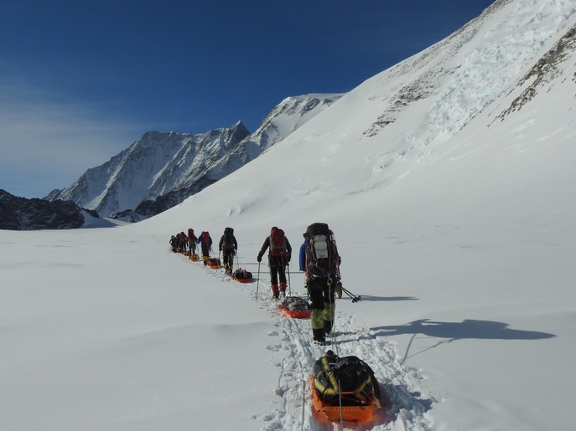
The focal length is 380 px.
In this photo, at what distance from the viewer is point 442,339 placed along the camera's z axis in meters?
5.37

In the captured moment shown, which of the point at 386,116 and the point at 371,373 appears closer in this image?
the point at 371,373

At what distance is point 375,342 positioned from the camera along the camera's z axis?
18.5 feet

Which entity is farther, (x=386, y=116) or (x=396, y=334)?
(x=386, y=116)

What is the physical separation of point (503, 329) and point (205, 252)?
13927 mm

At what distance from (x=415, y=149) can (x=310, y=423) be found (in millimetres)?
51946

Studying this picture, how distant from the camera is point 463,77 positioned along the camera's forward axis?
53.1 metres

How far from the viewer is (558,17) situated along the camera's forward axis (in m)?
47.7

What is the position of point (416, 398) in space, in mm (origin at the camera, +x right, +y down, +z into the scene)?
(1310, 1878, 3891)

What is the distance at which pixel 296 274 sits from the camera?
521 inches

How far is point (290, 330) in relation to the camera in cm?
645

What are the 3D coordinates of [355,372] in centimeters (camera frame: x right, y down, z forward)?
(68, 160, 386)

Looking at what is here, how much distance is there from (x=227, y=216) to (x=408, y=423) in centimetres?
5250

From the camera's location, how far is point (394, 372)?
15.0ft

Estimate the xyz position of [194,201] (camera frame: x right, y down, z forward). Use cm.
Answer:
(-1625, -249, 6649)

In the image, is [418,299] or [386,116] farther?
[386,116]

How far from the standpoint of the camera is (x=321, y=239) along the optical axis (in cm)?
587

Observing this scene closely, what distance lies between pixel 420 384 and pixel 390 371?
50 centimetres

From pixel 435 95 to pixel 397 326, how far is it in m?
62.5

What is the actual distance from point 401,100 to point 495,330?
216 ft

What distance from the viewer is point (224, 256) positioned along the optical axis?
13.6 metres

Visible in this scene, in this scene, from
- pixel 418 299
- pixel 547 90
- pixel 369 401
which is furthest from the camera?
pixel 547 90

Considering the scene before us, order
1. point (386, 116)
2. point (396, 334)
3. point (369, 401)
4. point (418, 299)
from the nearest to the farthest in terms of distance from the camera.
1. point (369, 401)
2. point (396, 334)
3. point (418, 299)
4. point (386, 116)
